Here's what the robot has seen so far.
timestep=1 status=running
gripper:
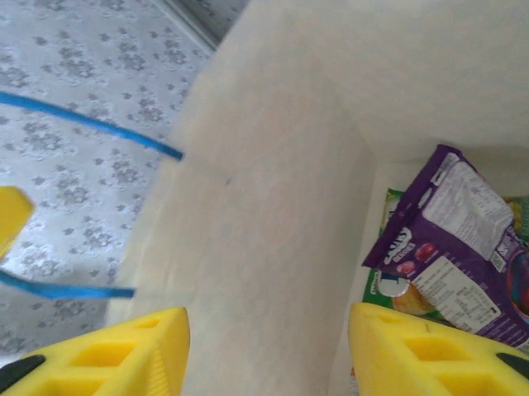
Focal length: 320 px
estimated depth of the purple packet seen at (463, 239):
10 inches
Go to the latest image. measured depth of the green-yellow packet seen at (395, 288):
12 inches
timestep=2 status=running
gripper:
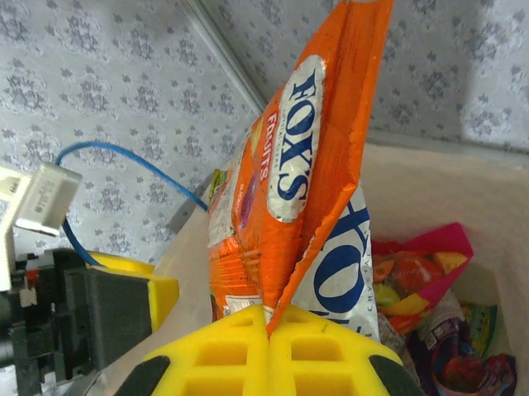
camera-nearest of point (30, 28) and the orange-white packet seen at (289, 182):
The orange-white packet seen at (289, 182)
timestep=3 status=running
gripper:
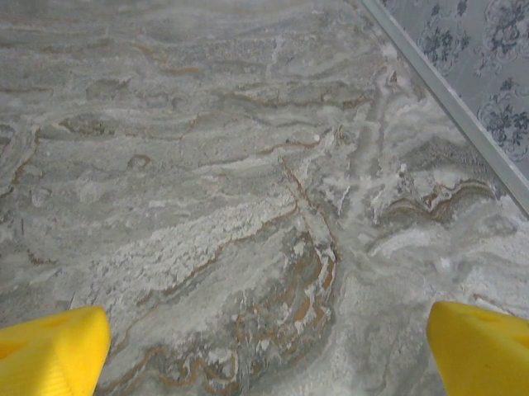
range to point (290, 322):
7 inches
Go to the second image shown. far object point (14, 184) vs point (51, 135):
Point (51, 135)
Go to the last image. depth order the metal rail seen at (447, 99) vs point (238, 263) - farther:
The metal rail seen at (447, 99)
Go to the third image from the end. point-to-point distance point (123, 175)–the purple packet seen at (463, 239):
19 inches
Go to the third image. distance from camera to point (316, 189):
8 inches
